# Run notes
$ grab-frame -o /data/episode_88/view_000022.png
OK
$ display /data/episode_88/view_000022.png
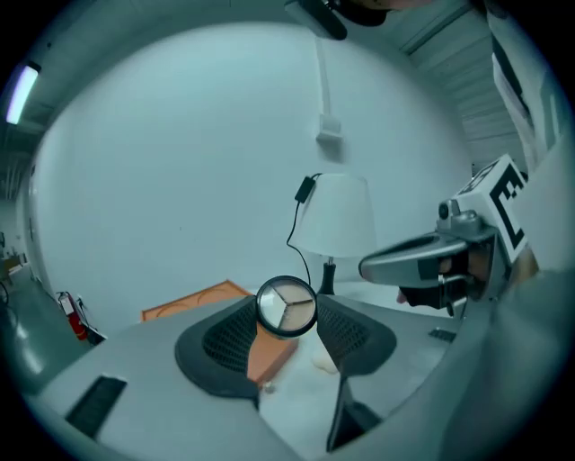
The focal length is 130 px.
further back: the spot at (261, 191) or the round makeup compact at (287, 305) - the spot at (261, 191)
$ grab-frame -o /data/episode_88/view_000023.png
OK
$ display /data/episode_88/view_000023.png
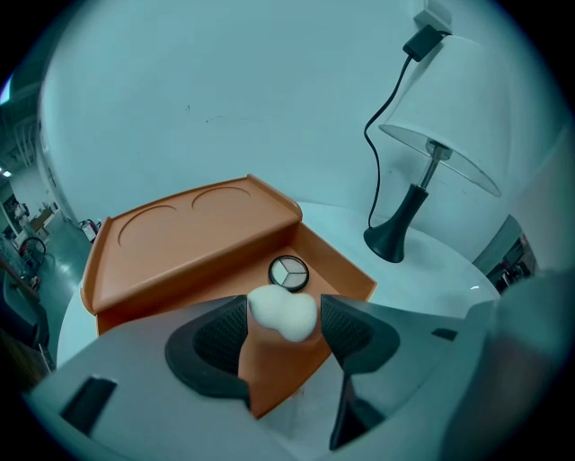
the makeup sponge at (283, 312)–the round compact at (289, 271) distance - 74 mm
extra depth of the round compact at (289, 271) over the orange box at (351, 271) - 23 mm
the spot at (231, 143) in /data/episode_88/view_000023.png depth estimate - 267 mm
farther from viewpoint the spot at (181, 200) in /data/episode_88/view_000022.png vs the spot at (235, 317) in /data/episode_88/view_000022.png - the spot at (181, 200) in /data/episode_88/view_000022.png
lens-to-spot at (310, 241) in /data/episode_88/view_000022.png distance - 282 mm
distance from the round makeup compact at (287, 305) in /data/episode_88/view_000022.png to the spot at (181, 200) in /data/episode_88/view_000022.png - 489 mm
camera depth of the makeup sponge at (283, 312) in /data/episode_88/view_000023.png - 87 mm
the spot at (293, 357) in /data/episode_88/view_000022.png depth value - 215 mm
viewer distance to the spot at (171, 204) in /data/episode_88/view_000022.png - 381 mm
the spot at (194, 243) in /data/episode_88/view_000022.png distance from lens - 416 mm
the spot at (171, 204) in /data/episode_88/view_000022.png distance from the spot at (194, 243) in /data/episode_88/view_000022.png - 160 mm
